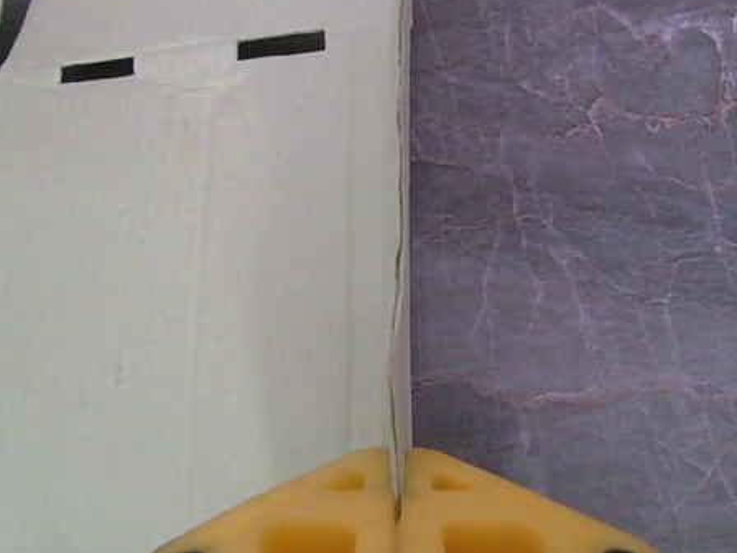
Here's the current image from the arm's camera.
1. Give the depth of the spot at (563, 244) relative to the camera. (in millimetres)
146 millimetres
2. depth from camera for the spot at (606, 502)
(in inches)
5.2 inches
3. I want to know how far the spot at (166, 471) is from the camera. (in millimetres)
134 millimetres
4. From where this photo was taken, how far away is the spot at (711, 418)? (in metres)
0.134 metres
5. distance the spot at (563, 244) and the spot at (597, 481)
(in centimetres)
5.1 centimetres
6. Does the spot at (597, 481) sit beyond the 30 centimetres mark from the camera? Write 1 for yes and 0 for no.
0
